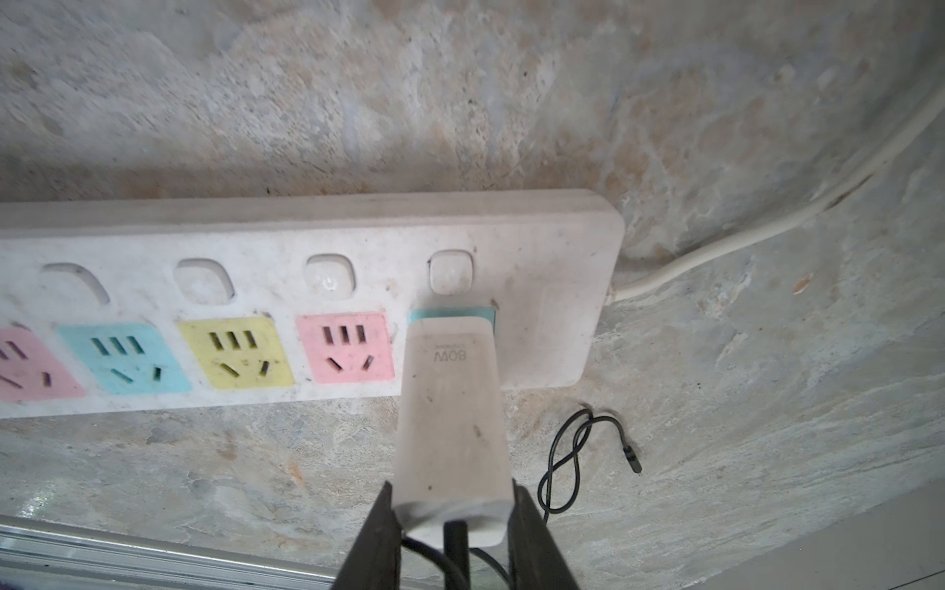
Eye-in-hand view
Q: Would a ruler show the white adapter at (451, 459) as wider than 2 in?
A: no
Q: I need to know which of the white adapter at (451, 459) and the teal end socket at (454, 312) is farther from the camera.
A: the teal end socket
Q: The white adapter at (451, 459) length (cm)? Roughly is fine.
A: around 6 cm
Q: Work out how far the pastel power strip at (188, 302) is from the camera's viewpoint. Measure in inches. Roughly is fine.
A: around 5 in
